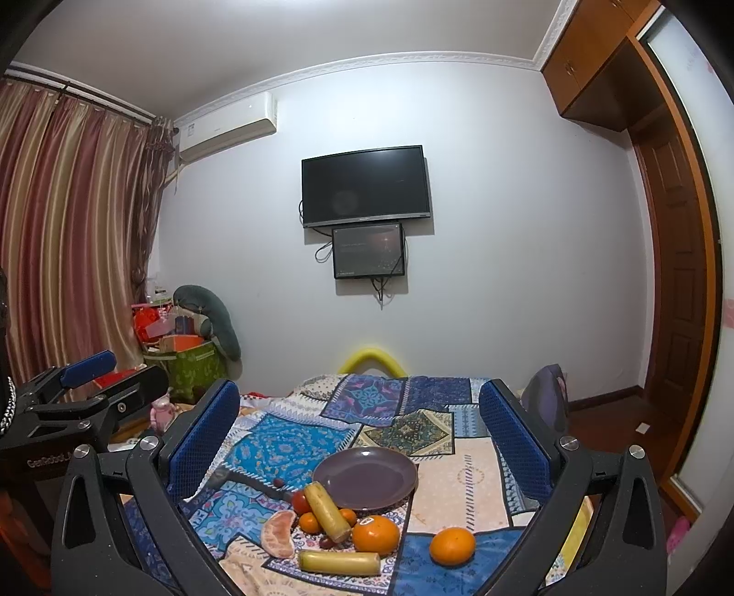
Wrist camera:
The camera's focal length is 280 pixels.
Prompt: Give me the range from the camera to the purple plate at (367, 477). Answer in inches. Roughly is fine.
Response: 19 in

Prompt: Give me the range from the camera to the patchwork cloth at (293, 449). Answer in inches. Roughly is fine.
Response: 23 in

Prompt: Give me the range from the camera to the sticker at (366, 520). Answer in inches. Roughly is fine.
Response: 12 in

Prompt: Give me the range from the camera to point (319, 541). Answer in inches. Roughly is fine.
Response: 12 in

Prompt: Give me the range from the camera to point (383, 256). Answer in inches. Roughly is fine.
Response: 59 in

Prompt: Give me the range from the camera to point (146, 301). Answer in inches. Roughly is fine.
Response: 68 in

